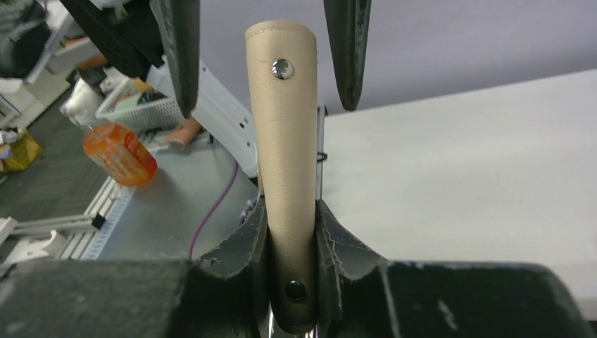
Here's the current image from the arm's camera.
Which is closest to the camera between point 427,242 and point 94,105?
point 427,242
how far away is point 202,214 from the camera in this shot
0.618m
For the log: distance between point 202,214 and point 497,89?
0.656m
